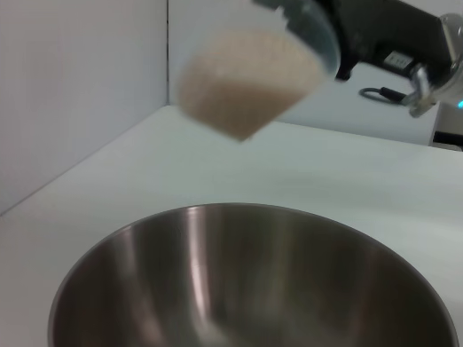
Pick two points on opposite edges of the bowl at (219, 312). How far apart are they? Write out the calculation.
Actual span ≈ 21.3 cm
Opposite edges: (51, 312), (447, 312)
Apparent span = 447 − 51 = 396 px
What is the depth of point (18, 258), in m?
0.480
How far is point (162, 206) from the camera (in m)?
0.574
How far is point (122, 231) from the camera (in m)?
0.354
